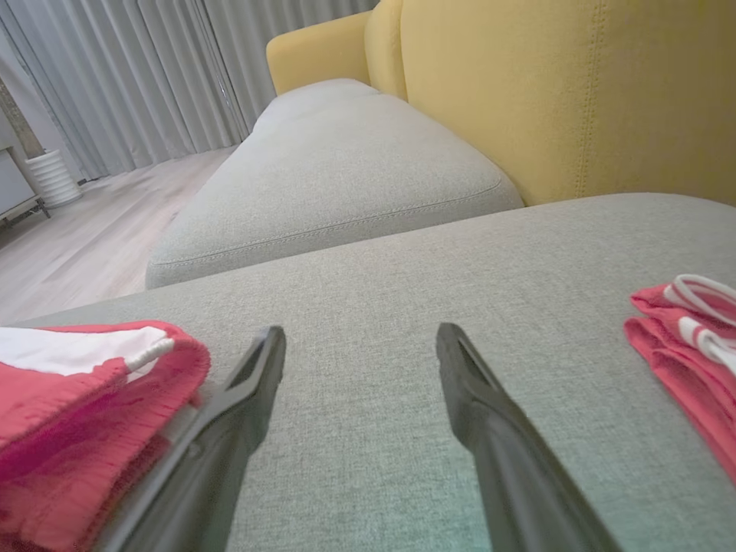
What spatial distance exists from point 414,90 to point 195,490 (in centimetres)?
135.3

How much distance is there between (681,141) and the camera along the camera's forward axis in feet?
1.404

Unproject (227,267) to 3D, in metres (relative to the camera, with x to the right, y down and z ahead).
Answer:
(-0.189, -0.012, 0.503)

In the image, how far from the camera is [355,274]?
0.936ft

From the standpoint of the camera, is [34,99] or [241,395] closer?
[241,395]

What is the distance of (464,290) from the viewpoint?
24.0 cm

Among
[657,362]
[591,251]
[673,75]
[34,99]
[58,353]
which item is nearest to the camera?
[657,362]

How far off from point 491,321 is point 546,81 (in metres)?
0.391

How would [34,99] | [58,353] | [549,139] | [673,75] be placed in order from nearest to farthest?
1. [58,353]
2. [673,75]
3. [549,139]
4. [34,99]

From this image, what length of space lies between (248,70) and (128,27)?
0.944 metres

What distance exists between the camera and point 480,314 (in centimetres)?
21.4

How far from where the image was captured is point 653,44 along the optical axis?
15.13 inches

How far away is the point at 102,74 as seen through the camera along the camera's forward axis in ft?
10.041

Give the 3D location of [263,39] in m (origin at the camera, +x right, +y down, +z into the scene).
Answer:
(-0.823, -1.855, 3.057)

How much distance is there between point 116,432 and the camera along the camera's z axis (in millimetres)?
148

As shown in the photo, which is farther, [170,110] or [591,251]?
[170,110]

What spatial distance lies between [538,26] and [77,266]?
1.815 m

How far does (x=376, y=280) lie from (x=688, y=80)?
1.326 feet

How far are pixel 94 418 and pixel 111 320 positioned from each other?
180mm

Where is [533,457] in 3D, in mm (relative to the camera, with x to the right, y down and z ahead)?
(29, 32, 64)

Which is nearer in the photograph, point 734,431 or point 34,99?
point 734,431

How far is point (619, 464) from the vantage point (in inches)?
5.17

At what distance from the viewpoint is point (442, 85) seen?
2.946 ft
